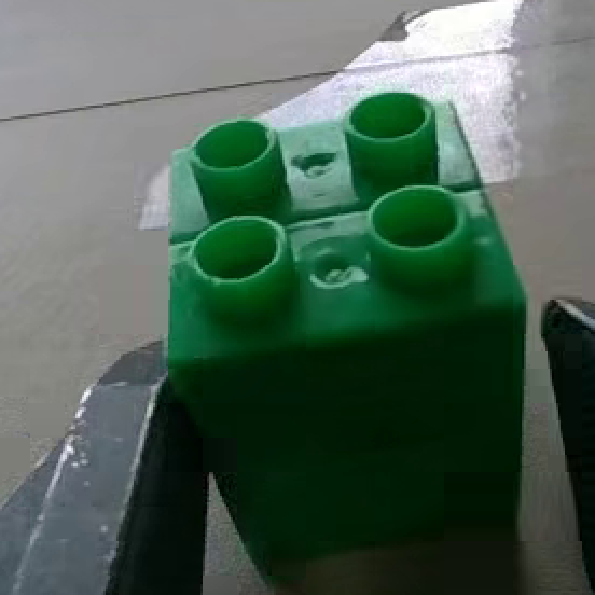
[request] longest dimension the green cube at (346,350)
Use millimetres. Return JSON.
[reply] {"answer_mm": 47}
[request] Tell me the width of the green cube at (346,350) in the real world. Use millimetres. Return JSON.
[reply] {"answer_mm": 31}
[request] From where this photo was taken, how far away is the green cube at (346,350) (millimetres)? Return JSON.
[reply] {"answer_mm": 75}
